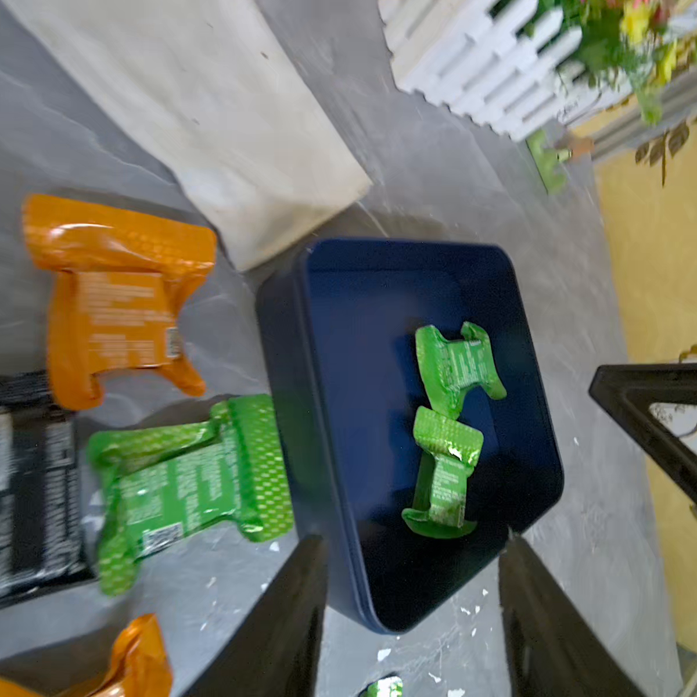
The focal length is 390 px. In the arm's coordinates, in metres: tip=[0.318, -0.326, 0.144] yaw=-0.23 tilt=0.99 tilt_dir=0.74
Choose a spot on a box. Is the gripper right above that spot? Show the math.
Box: pixel (359, 363)
Spot straight below the gripper: (406, 558)
Gap right in the picture ≈ 0.073 m, after correcting for the viewing angle (in raw pixels, the point is left of the landing spot)
Gap up in the picture ≈ 0.081 m
Picture right, in the arm's axes = (cos(yaw), sin(yaw)) = (cos(-0.23), sin(-0.23)) = (0.974, -0.228)
Picture up, in the arm's axes = (-sin(yaw), cos(yaw)) = (0.228, 0.974)
Move = gap right * picture right + gap up * picture up = 0.073 * (0.974, -0.228) + 0.081 * (0.228, 0.974) = (0.090, 0.062) m
Goal = tip + move = (0.318, -0.326) + (0.090, 0.062) = (0.408, -0.264) m
Length of the move = sqrt(0.090^2 + 0.062^2) = 0.109 m
Lined up (within 0.02 m)? 0.109 >= 0.02, so no
